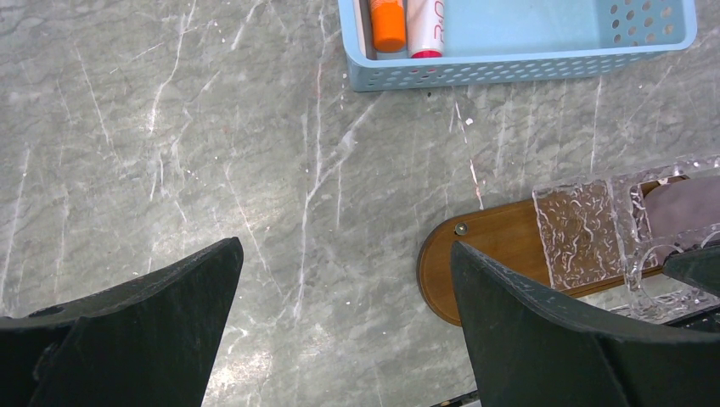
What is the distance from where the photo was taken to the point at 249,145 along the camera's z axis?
325 mm

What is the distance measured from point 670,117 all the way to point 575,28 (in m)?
0.146

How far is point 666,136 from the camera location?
393mm

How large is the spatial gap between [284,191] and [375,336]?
157 mm

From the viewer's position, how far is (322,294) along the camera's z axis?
1.088 ft

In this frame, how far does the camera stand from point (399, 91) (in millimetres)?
348

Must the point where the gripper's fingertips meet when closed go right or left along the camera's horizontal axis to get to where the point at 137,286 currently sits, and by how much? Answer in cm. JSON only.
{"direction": "left", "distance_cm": 5.1}

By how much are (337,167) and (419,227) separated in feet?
0.312

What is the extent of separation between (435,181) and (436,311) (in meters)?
0.120

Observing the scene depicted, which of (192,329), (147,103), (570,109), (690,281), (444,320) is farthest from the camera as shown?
(570,109)

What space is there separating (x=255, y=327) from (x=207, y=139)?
171 mm

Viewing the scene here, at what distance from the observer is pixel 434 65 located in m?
0.269

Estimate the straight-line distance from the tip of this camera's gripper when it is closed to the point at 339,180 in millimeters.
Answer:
192

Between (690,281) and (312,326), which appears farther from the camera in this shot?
(312,326)

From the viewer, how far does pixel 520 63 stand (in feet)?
0.972

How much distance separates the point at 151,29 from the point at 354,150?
0.205 m

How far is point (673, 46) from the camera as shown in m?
0.297

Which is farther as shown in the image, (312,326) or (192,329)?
(312,326)

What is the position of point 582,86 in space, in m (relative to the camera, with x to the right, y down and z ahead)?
(0.234, -0.124, 0.379)

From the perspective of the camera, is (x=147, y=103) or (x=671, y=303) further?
(x=147, y=103)

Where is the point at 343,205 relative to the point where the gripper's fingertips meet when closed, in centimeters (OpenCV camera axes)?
(-0.8, -1.8, 18.7)

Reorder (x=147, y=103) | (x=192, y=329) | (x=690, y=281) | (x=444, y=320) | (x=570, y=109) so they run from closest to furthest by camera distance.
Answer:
1. (x=192, y=329)
2. (x=690, y=281)
3. (x=147, y=103)
4. (x=444, y=320)
5. (x=570, y=109)

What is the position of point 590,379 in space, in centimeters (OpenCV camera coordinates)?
(3.8, 2.9, 6.0)

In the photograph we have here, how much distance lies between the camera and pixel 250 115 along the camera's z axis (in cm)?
32.6

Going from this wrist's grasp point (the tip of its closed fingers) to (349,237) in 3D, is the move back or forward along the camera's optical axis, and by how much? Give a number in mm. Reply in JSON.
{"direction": "forward", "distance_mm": 187}

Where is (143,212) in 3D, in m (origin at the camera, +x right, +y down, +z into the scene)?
(-0.184, 0.006, 0.310)

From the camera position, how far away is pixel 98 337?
6.9 centimetres
